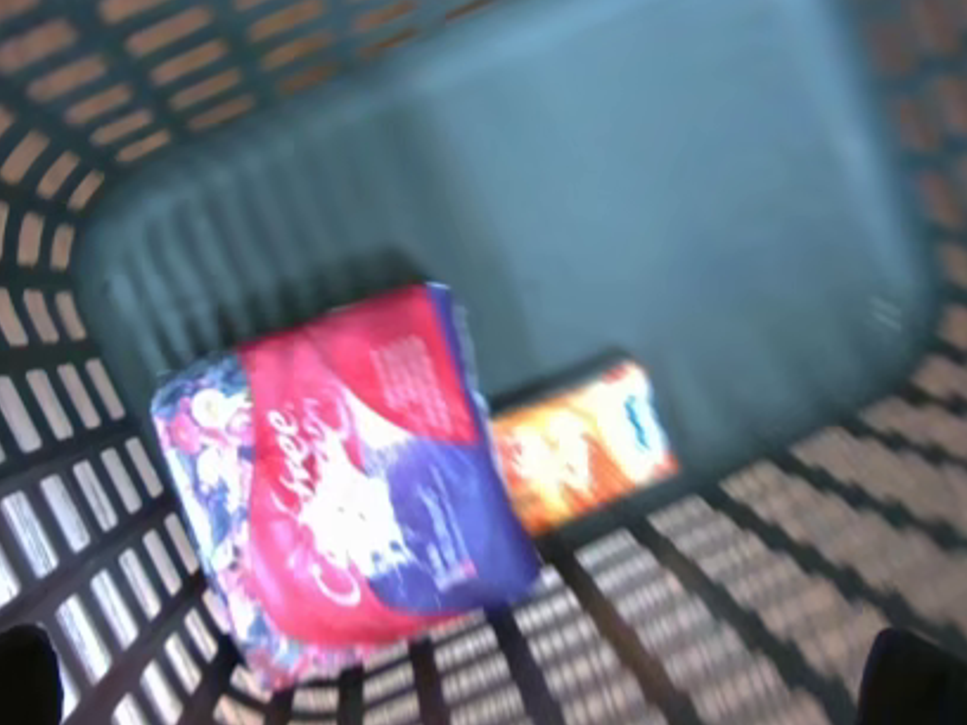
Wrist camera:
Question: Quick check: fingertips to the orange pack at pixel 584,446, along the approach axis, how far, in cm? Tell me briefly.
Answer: That'd be 21.9 cm.

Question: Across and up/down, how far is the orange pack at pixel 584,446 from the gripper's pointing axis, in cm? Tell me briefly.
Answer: Go 5.9 cm to the right and 9.2 cm down.

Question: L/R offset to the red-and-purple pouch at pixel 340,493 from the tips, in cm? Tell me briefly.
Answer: From here, 4.0 cm to the left.

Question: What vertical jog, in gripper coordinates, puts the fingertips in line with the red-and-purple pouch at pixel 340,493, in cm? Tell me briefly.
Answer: Shift 8.5 cm down.

